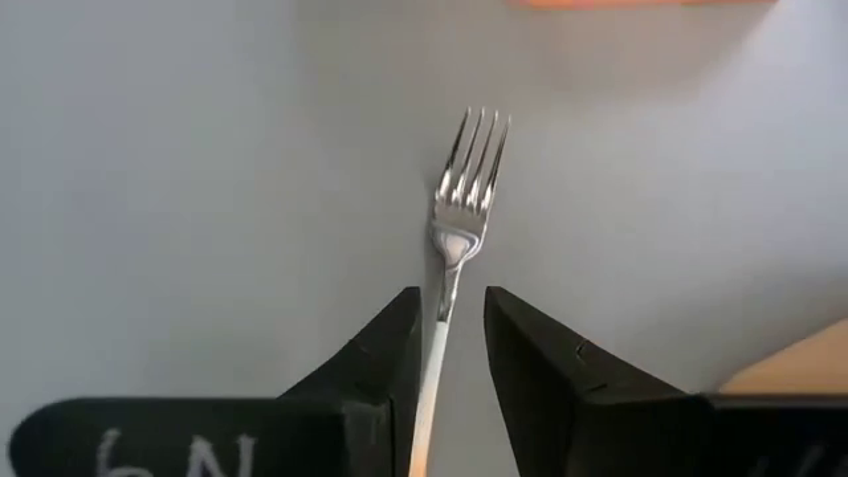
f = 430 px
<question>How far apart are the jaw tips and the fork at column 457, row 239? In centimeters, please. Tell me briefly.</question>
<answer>My estimate: 5.0 cm.</answer>
